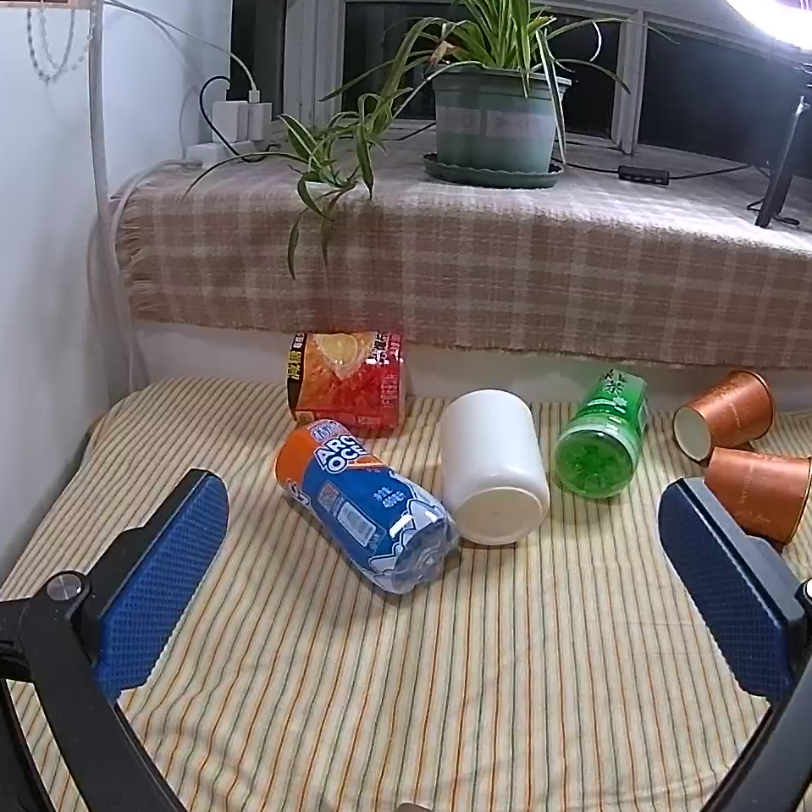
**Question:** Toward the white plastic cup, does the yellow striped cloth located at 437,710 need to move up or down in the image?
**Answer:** Up

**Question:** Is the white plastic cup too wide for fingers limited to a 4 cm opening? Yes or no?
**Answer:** Yes

